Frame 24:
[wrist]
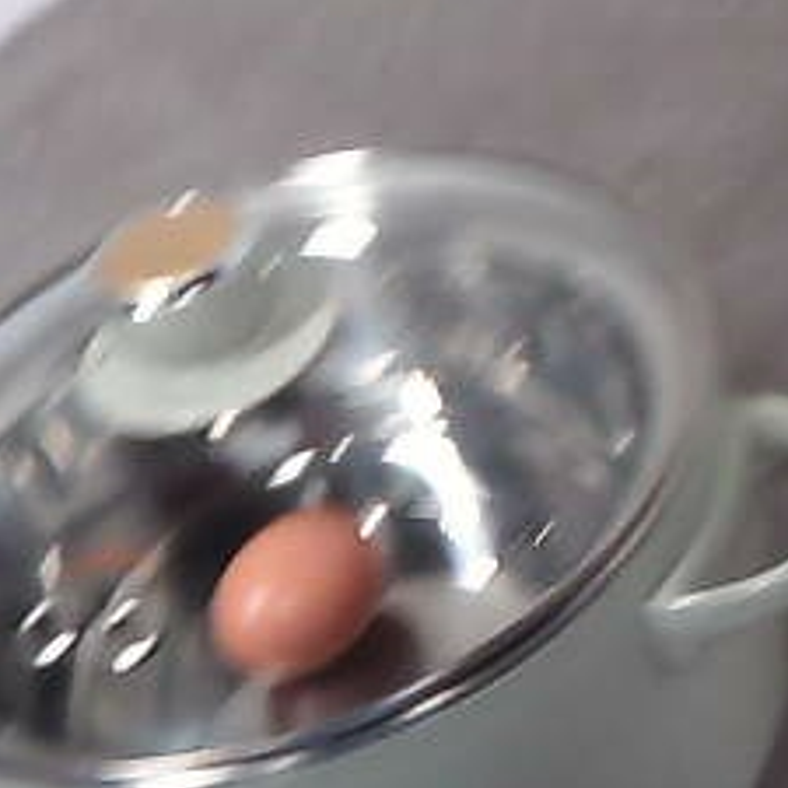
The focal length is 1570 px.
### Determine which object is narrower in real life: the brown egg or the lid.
the brown egg

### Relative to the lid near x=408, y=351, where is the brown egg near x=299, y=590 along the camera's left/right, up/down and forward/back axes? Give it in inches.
left 1.2in; down 2.9in; back 1.2in

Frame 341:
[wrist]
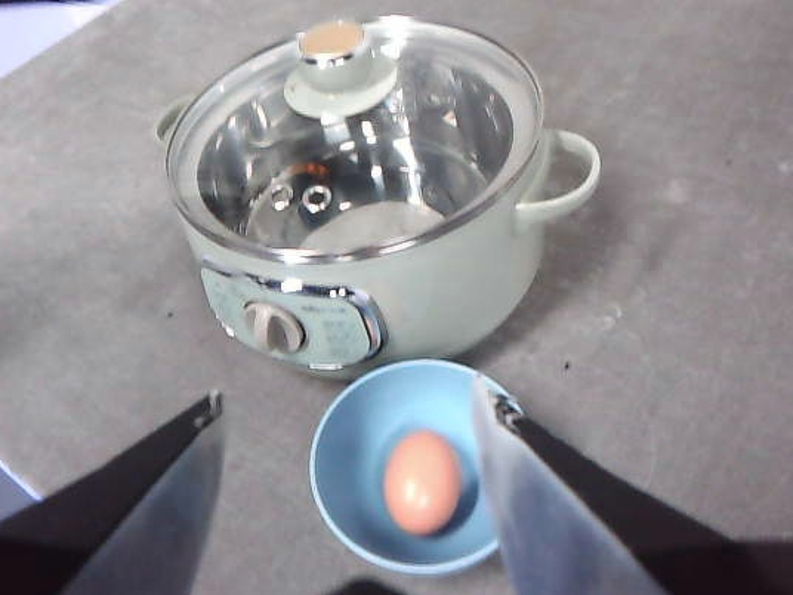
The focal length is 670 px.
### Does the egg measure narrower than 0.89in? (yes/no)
no

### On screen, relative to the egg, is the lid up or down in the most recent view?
up

